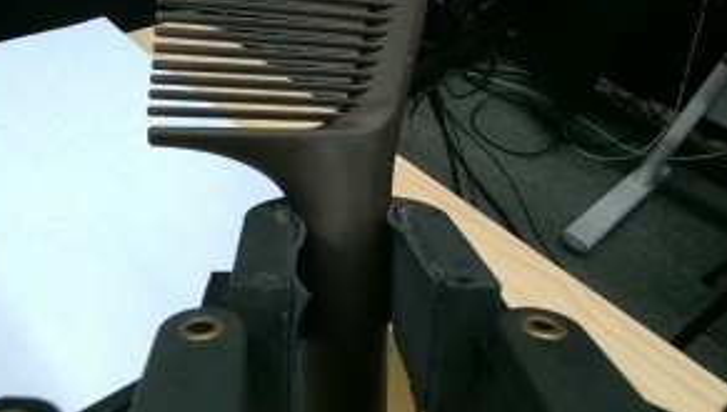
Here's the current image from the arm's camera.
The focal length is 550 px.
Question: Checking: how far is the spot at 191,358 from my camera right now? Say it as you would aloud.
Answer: Six centimetres

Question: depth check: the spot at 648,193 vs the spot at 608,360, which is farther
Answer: The spot at 648,193

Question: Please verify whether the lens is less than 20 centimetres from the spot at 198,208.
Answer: No

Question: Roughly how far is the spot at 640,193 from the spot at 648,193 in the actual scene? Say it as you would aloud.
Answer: Four centimetres

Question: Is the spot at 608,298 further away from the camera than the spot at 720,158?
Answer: No

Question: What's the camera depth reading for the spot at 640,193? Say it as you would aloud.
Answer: One hundred fifty-two centimetres

